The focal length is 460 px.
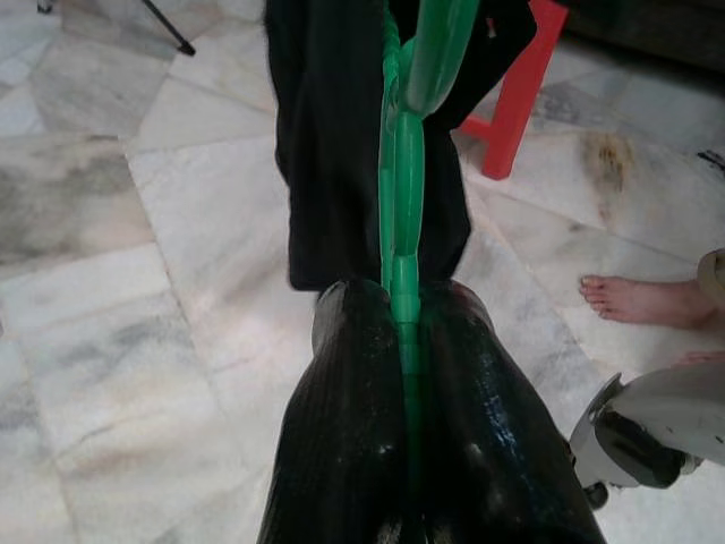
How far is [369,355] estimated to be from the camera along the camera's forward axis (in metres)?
0.066

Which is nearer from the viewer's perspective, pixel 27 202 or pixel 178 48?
pixel 27 202

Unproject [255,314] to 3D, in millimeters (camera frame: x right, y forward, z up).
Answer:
(-214, 870, -81)

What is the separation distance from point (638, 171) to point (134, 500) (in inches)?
47.77

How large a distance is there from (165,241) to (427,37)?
94.9 cm

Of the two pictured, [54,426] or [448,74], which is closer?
[448,74]

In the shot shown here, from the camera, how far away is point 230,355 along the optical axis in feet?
2.753

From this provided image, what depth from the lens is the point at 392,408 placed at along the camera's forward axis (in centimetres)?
6.0

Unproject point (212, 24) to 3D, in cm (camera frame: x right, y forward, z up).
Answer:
(-39.6, 115.5, 62.5)

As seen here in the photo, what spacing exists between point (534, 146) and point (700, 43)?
374 millimetres

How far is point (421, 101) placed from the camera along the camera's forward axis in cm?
7.7

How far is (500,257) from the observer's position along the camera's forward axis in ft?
3.120

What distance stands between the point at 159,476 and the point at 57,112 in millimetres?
835

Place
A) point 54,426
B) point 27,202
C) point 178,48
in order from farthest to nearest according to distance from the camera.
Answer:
point 178,48 > point 27,202 > point 54,426

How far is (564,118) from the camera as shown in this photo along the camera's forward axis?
1.115 m

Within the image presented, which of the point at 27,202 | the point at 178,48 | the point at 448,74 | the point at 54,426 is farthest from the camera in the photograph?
the point at 178,48

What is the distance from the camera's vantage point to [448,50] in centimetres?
6.7

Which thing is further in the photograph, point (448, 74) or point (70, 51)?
point (70, 51)

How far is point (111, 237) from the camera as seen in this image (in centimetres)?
92.1

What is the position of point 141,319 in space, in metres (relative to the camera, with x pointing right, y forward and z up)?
(-0.427, 0.858, -0.089)

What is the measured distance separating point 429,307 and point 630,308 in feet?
3.174

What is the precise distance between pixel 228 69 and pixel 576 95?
2.810ft

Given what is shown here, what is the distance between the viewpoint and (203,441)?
30.77 inches
